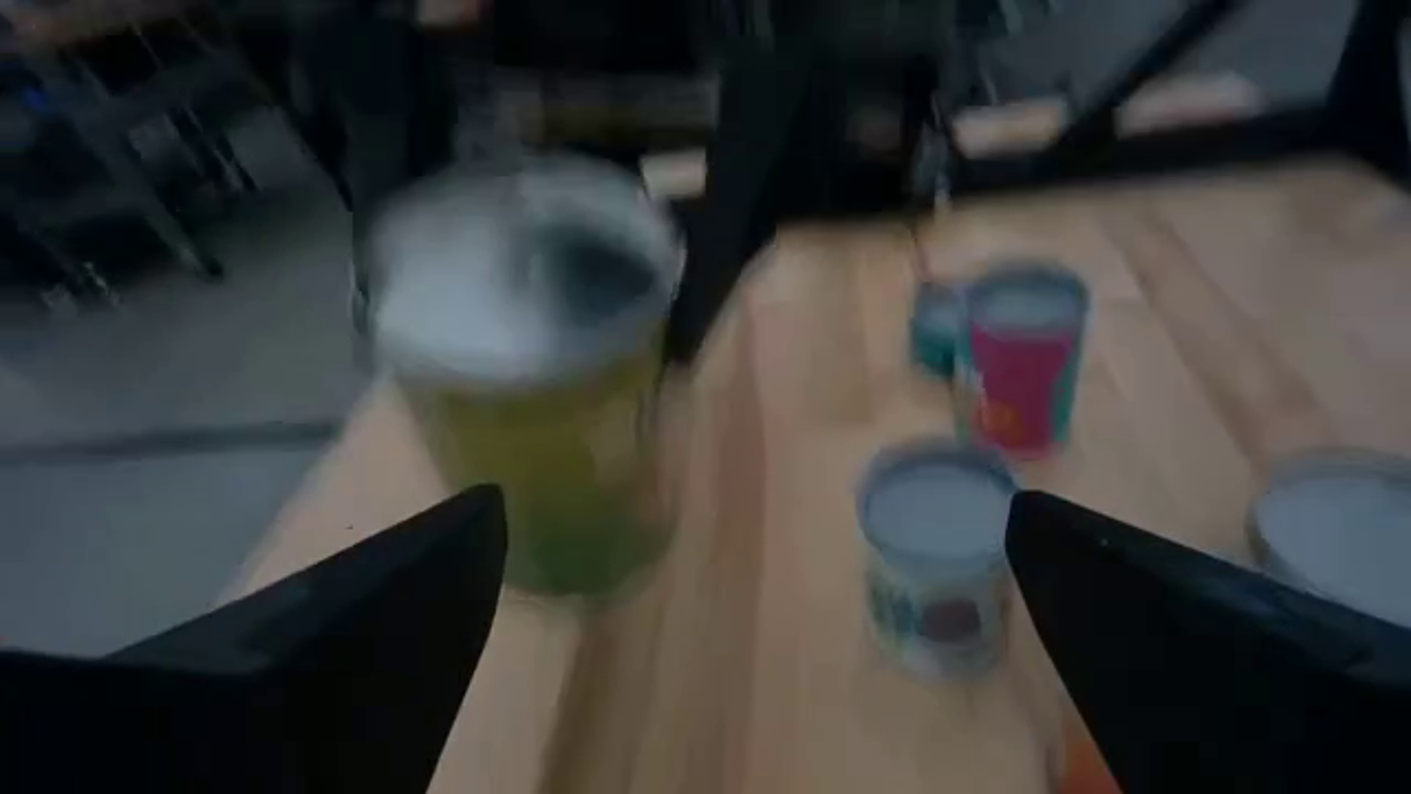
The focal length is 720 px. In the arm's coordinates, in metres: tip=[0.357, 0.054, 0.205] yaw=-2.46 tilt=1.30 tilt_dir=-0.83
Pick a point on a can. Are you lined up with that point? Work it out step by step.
Can: at (938, 488)
Where the gripper would land if lowered vertically: below the image
Offset right in the image ≈ 0.054 m
Offset up in the image ≈ 0.128 m
Image right, in the arm's axes = (cos(yaw), sin(yaw)) = (cos(-2.46), sin(-2.46)) = (-0.777, -0.630)
Image up, in the arm's axes = (-sin(yaw), cos(yaw)) = (0.630, -0.777)
Move = offset right × image right + offset up × image up = 0.054 × (-0.777, -0.630) + 0.128 × (0.630, -0.777) = (0.039, -0.133) m
New position = tip + move = (0.357, 0.054) + (0.039, -0.133) = (0.396, -0.079) m
Length of the move = √(0.039² + (-0.133)²) = 0.139 m
Lined up (within 0.02 m)? 0.139 ≥ 0.02, so no
